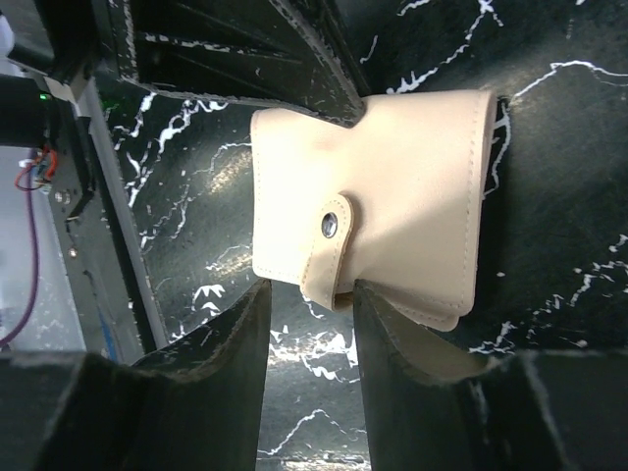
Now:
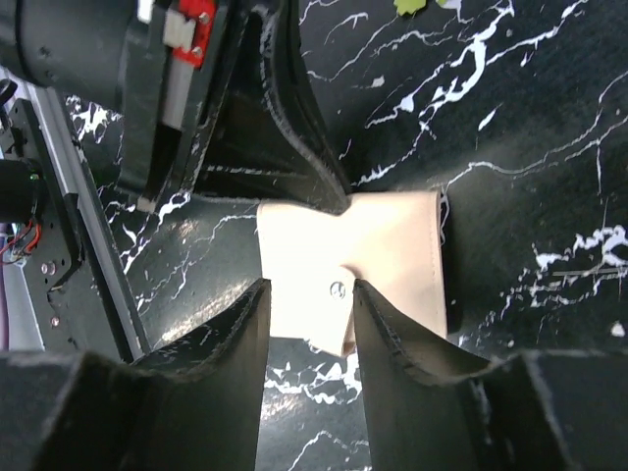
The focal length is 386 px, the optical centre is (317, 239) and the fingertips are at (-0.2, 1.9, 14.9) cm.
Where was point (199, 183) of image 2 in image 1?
[146, 70]
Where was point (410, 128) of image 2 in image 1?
[464, 10]
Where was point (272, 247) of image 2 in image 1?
[267, 175]
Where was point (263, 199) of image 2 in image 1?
[243, 99]
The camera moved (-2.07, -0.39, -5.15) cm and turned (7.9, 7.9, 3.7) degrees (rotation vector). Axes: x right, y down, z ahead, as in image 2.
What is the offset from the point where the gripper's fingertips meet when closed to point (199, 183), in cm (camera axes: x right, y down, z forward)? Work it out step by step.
In image 1: (146, 70)
Lens distortion: small
Without the rotation = (146, 70) rotated by (-7.9, -7.9, -3.7) degrees = (79, 133)
Parallax in x = 79 - 199 = -120 px
Pixels from centre = 79 - 317 = -238 px
Depth = (focal length * move right - pixels from centre * move ahead) / parallax = (386 * (-2.07) - (-238) * (-5.15)) / (-120) = (-799.02 - 1225.7) / (-120) = -2024.72 / (-120) = 16.9 cm
Right of the camera = (x - centre x) * depth / focal length = (199 - 317) * 16.9 / 386 = -5.2 cm
Down from the camera = (y - centre y) * depth / focal length = (183 - 239) * 16.9 / 386 = -2.5 cm
Offset = (right, down, depth) - fingertips = (-5.2, -2.5, 16.9) - (-0.2, 1.9, 14.9) = (-5.0, -4.4, 2.0) cm
Between the fingers? no
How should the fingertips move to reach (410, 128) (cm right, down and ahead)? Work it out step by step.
In image 1: (464, 10)
Lens distortion: small
Without the rotation = (464, 10) rotated by (-7.9, -7.9, -3.7) degrees = (386, 77)
Parallax in y = 77 - 128 = -51 px
Pixels from centre = 77 - 239 = -162 px
Depth = (focal length * move down - pixels from centre * move ahead) / parallax = (386 * (-0.39) - (-162) * (-5.15)) / (-51) = (-150.54 - 834.3) / (-51) = -984.84 / (-51) = 19.3 cm
Right of the camera = (x - centre x) * depth / focal length = (410 - 317) * 19.3 / 386 = 4.7 cm
Down from the camera = (y - centre y) * depth / focal length = (128 - 239) * 19.3 / 386 = -5.6 cm
Offset = (right, down, depth) - fingertips = (4.7, -5.6, 19.3) - (-0.2, 1.9, 14.9) = (4.9, -7.5, 4.4) cm
Between the fingers? no
